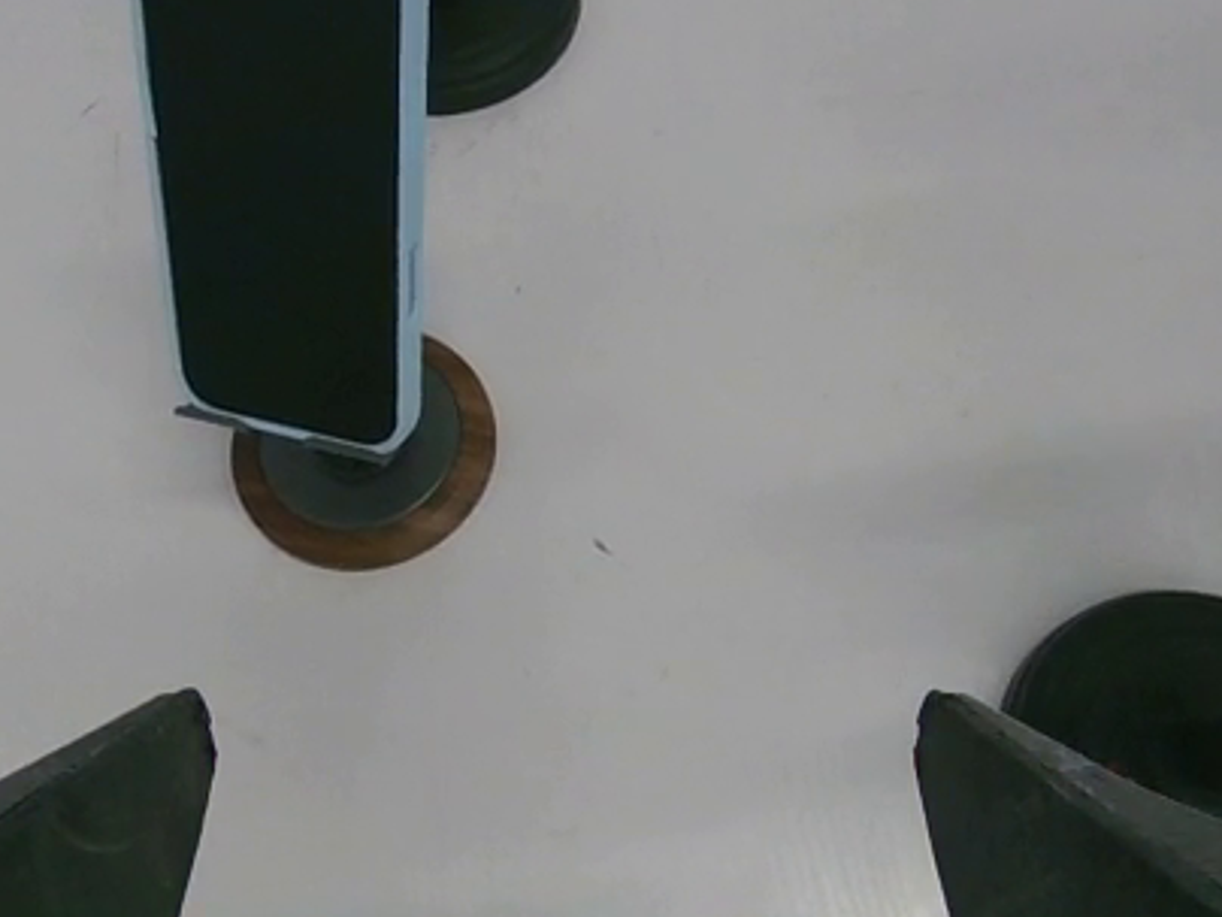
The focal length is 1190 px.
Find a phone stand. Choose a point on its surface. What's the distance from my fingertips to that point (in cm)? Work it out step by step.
Where the fingertips would meet: at (564, 718), depth ≈ 14.9 cm
Phone stand: at (343, 509), depth ≈ 40.3 cm
Ahead = object depth − fingertip depth = 40.3 − 14.9 = 25.4 cm
Right of the fingertips ≈ -7.8 cm
Down from the fingertips ≈ -4.1 cm
Total distance = √(ahead² + right² + down²) = √(25.4² + (-7.8)² + (-4.1)²) = 26.9 cm
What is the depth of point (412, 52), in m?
0.28
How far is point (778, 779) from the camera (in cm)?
37.2
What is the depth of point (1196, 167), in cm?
44.0
